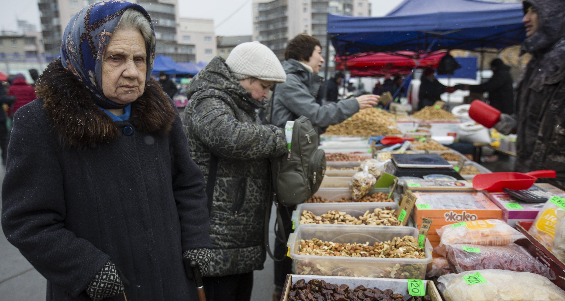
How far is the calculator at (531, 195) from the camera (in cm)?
156.7
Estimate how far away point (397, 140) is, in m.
3.42
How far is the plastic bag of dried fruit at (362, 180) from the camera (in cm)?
207.2
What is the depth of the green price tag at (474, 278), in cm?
113.3
